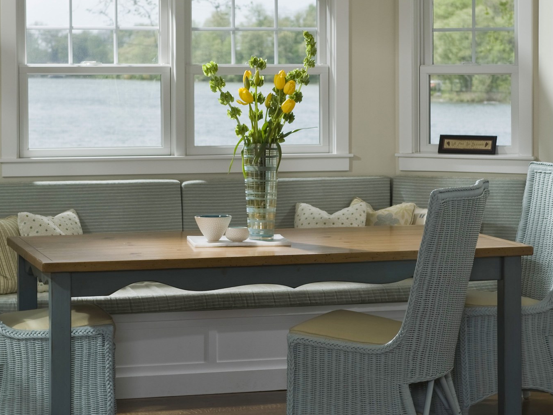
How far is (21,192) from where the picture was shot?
488 cm

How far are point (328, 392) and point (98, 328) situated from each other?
0.85m

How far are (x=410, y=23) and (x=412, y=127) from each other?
0.55 m

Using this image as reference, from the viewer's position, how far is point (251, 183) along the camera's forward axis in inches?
159

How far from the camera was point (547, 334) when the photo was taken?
13.8 ft

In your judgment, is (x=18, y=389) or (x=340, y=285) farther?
(x=340, y=285)

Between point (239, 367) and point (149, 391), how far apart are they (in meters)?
0.42

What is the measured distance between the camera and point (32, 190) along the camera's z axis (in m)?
4.89

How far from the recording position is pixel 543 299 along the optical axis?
13.8ft

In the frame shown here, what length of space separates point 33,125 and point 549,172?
98.5 inches

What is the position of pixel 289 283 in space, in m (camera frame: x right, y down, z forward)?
(0.05, 0.28, 3.76)

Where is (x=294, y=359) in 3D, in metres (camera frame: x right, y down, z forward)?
(0.06, 0.54, 3.66)

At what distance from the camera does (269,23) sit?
17.6 ft

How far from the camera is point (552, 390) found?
13.8 ft

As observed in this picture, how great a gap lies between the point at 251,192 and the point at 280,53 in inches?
60.4

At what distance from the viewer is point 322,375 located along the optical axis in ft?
11.9

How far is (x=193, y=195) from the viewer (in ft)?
16.8

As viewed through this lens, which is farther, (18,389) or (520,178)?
(520,178)

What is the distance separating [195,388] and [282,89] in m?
1.50

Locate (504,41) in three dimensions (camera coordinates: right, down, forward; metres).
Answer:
(1.18, -0.86, 5.30)
